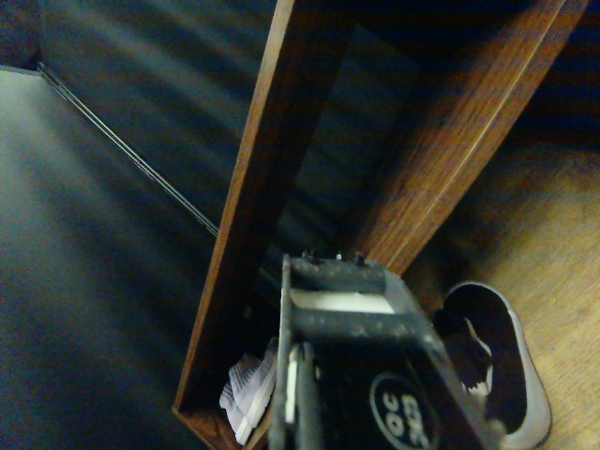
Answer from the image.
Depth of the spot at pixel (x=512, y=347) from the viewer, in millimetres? About 194 millimetres
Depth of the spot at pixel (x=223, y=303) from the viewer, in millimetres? About 319 millimetres
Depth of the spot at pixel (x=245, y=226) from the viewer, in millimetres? About 264 millimetres
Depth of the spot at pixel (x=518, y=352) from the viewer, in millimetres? About 188 millimetres
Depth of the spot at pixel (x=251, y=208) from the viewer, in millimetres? About 259 millimetres
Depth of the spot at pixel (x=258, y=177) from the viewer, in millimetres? About 238 millimetres
